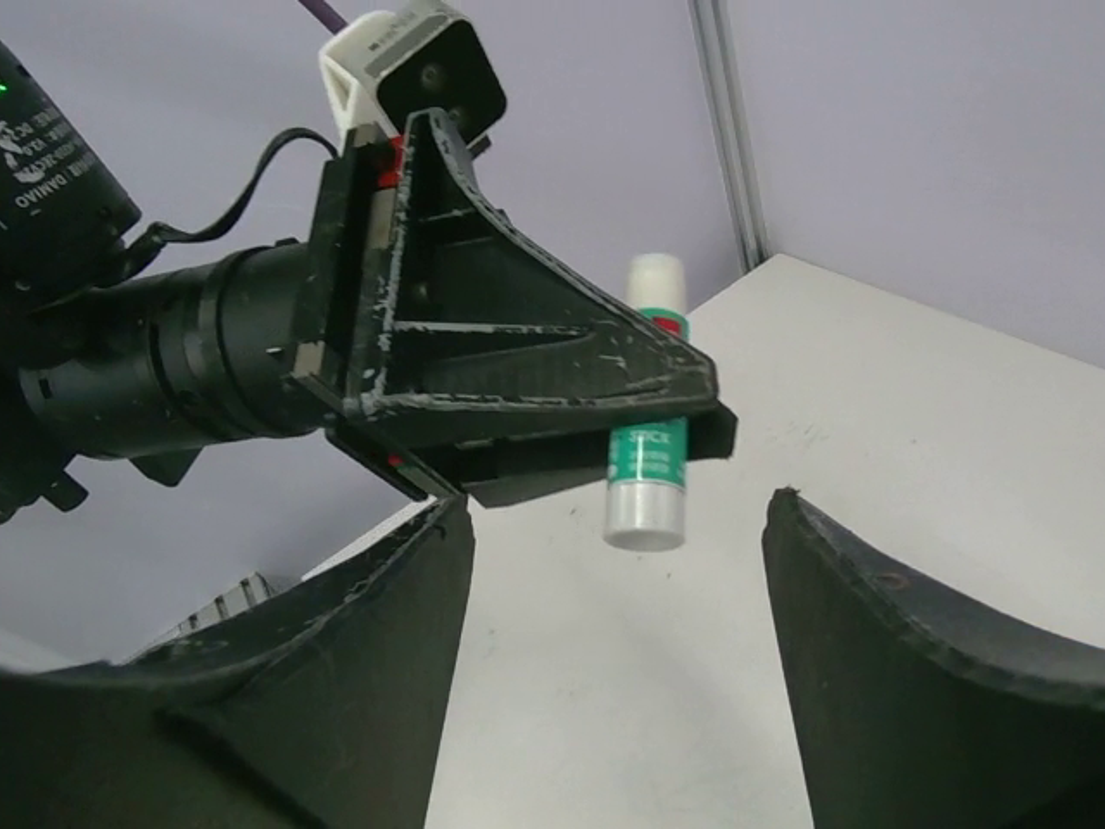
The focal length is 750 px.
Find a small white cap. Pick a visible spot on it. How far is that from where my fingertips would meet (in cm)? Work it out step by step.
Where the fingertips would meet: at (618, 510), depth ≈ 14.9 cm
Small white cap: at (656, 275), depth ≈ 20.0 cm
Forward = object depth - fingertip depth = 20.0 - 14.9 = 5.1 cm
Right of the fingertips ≈ 1.0 cm
Down from the fingertips ≈ -5.7 cm
Total distance = sqrt(forward^2 + right^2 + down^2) = sqrt(5.1^2 + 1.0^2 + (-5.7)^2) = 7.7 cm
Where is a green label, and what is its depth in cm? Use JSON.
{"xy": [646, 448], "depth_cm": 17.6}
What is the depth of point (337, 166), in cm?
21.1
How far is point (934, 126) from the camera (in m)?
0.68
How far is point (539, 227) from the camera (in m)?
0.82
